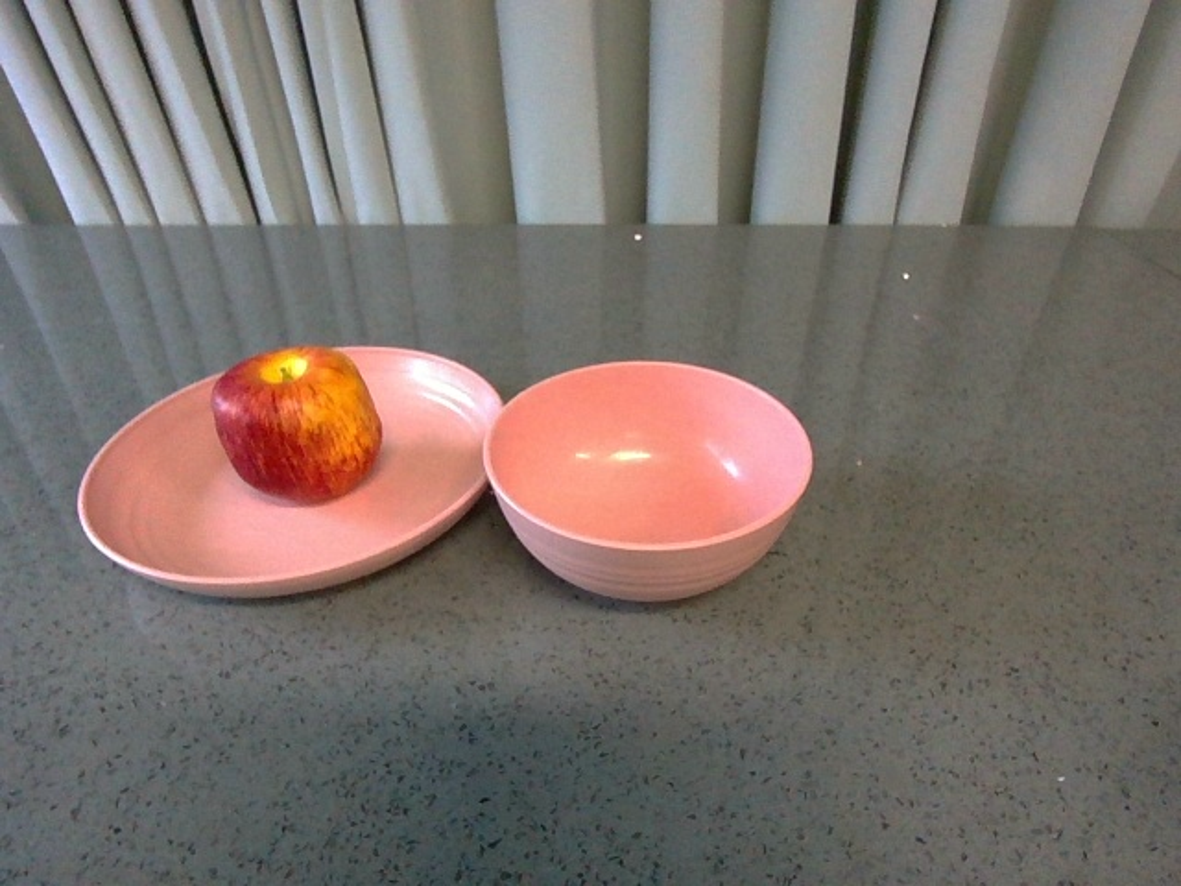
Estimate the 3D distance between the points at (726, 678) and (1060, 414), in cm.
28.9
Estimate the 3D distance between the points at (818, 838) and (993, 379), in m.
0.338
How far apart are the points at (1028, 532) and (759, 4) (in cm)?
51.7
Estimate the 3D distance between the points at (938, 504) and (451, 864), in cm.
26.9
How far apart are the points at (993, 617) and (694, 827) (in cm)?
15.9
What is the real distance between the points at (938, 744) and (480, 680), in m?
0.162
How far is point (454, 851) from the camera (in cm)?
21.8
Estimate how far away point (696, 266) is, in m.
0.620
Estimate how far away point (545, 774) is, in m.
0.238
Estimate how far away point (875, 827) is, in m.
0.224
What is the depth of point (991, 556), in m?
0.323
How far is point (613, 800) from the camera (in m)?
0.231
